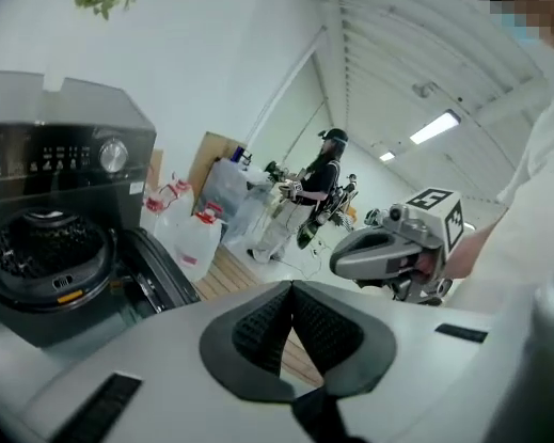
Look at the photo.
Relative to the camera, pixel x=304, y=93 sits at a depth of 2.11m.
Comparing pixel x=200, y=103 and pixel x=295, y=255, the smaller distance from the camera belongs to pixel x=200, y=103.
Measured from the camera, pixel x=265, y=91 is 1.34m away.
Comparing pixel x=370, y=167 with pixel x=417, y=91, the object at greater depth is pixel x=370, y=167.
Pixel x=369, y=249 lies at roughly 0.17m from the camera.
